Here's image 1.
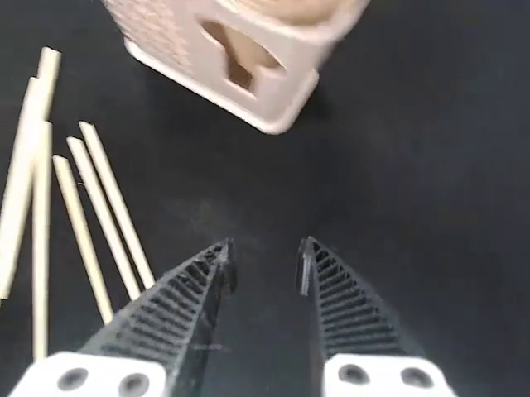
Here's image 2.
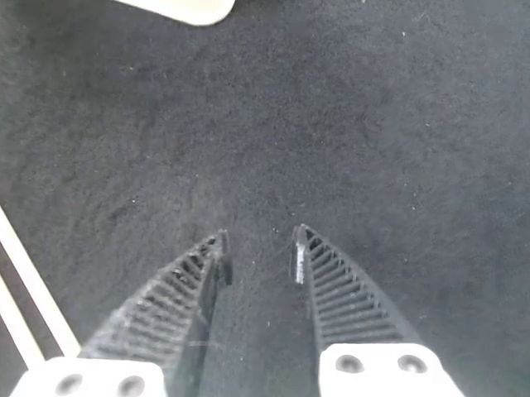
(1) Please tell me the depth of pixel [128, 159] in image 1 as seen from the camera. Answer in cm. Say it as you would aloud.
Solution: twenty-nine centimetres
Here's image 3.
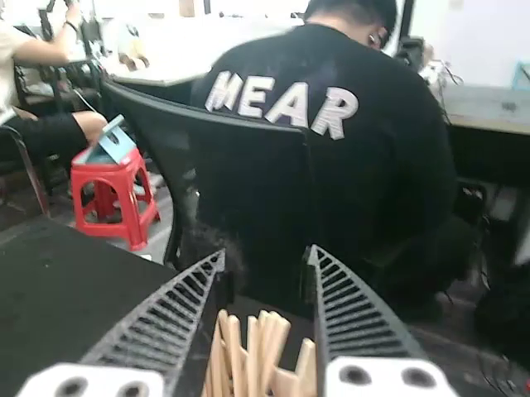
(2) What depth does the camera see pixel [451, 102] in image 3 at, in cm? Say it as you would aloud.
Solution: one hundred six centimetres
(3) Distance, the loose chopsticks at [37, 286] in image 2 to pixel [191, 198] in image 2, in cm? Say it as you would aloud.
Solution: seven centimetres
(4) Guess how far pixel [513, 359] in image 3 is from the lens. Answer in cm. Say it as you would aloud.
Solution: eighty-eight centimetres
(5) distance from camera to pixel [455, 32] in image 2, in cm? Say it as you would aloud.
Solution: twenty centimetres
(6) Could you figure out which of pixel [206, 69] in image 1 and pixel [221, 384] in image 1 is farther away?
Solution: pixel [221, 384] in image 1
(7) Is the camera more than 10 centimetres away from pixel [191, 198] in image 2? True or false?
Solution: true
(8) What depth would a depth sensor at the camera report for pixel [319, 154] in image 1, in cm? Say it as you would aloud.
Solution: thirty centimetres
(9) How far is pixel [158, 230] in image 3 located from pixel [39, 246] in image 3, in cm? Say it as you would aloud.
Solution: seventy-seven centimetres
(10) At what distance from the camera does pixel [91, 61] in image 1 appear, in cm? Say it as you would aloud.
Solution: twenty-nine centimetres
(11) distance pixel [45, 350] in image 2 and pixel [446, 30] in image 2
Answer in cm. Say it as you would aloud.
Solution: twenty-four centimetres
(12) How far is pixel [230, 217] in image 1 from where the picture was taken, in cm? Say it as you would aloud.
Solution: twenty-nine centimetres
